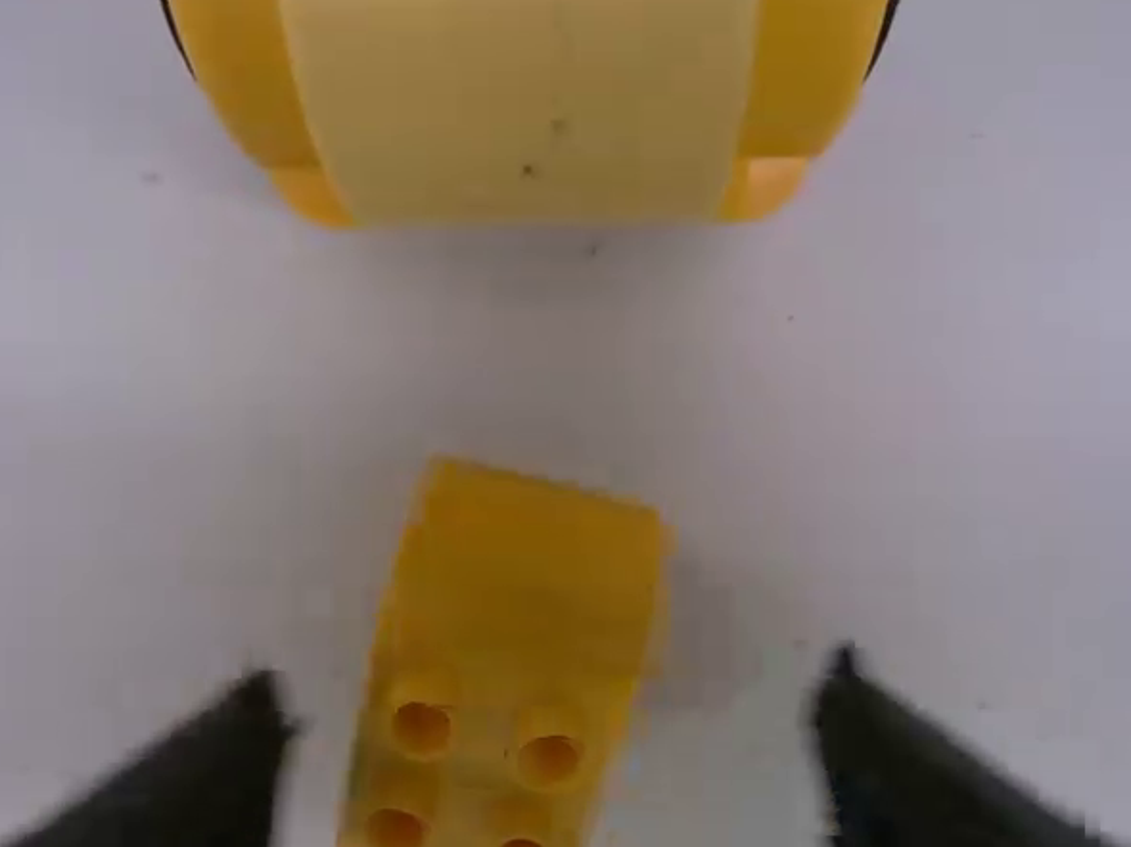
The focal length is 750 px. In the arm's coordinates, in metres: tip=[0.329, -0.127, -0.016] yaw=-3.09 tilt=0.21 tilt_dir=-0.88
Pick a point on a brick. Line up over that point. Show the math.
Brick: pixel (518, 625)
Spot straight below the gripper: (537, 711)
Offset right in the picture ≈ -0.001 m
Offset up in the picture ≈ 0.015 m
Picture right, in the arm's axes = (cos(yaw), sin(yaw)) = (cos(-3.09), sin(-3.09)) = (-0.999, -0.052)
Picture up, in the arm's axes = (-sin(yaw), cos(yaw)) = (0.052, -0.999)
Move = offset right × picture right + offset up × picture up = -0.001 × (-0.999, -0.052) + 0.015 × (0.052, -0.999) = (0.002, -0.015) m
New position = tip + move = (0.329, -0.127) + (0.002, -0.015) = (0.331, -0.142) m
Length of the move = √(0.002² + (-0.015)²) = 0.015 m
Lined up before moving (within 0.02 m)? 0.015 < 0.02, so yes
